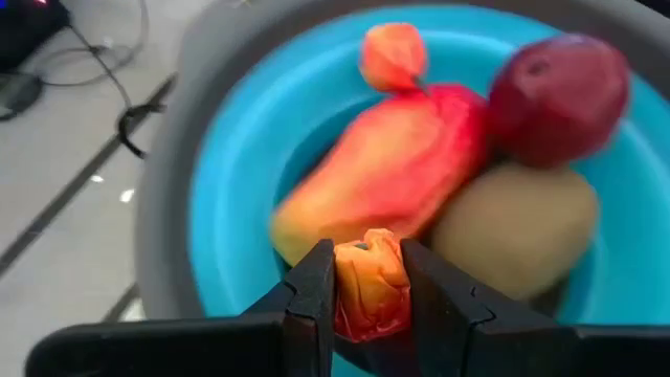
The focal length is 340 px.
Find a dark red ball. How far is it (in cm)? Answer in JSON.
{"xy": [560, 96], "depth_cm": 10.8}
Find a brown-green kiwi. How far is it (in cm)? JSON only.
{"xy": [518, 224], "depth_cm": 12.4}
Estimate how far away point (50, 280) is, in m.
1.207
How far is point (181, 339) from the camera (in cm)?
3.6
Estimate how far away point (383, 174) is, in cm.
13.1
